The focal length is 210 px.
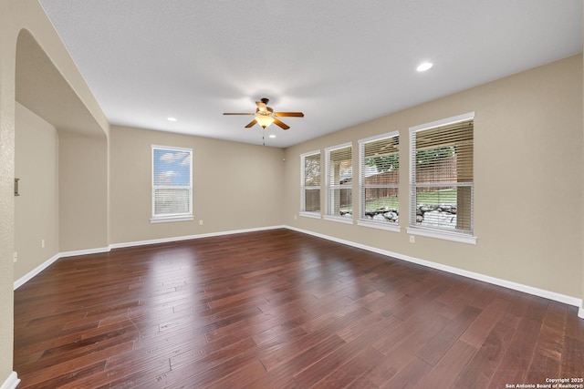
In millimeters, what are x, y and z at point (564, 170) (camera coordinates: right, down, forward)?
(2972, -259, 2246)

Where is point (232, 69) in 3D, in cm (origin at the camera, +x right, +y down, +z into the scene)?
(-70, -146, 240)

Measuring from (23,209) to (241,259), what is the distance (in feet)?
9.92

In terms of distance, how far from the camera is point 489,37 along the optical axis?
6.33ft

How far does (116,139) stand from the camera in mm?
4418

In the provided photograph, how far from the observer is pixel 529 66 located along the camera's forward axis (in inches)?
93.7

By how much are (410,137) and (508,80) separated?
4.15 feet

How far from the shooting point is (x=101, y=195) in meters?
4.04

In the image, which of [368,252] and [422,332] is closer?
[422,332]

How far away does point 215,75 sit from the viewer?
8.25ft

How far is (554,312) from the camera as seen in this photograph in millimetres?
2092

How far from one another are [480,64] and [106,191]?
621 centimetres

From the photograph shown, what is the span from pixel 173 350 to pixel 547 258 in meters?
3.93

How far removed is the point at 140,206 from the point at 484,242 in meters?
6.33

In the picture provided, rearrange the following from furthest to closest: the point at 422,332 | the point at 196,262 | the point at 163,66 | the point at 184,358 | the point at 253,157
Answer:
the point at 253,157 → the point at 196,262 → the point at 163,66 → the point at 422,332 → the point at 184,358

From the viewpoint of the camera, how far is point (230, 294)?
2.47 meters

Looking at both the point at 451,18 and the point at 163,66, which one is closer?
the point at 451,18

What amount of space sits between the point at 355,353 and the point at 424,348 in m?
0.57

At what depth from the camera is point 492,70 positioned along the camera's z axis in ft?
8.07

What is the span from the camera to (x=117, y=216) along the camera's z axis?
176 inches

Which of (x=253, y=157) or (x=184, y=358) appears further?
(x=253, y=157)

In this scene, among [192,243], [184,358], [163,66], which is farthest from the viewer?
[192,243]

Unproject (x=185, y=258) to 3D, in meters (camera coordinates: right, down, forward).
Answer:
(-1.94, 1.17, 3.76)
